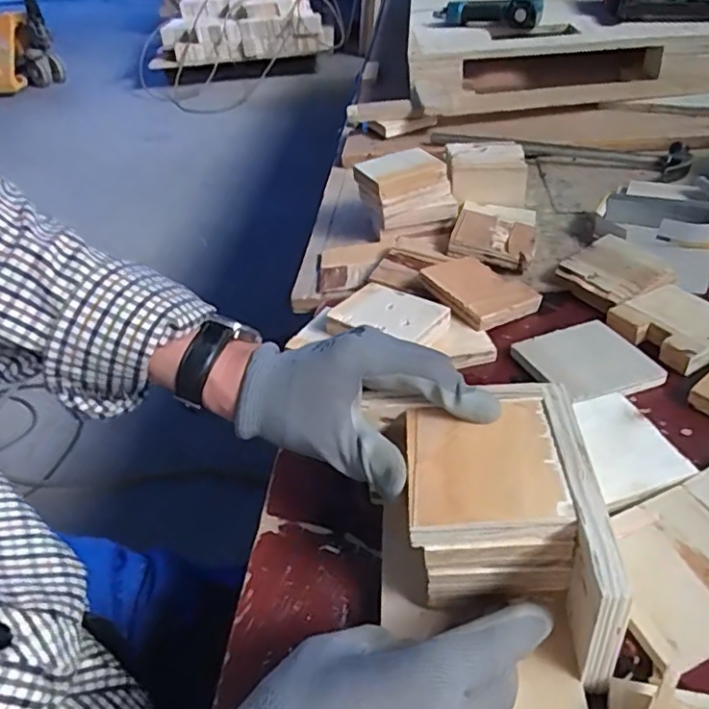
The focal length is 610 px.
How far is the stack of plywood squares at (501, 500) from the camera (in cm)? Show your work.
Endpoints: (504, 395), (504, 593)
Actual span ≈ 11.5 cm
Span in the image = 593 − 395 = 198 px
Depth = focal length × actual span ÷ span in the image = 610 × 11.5 ÷ 198 = 35.4 cm
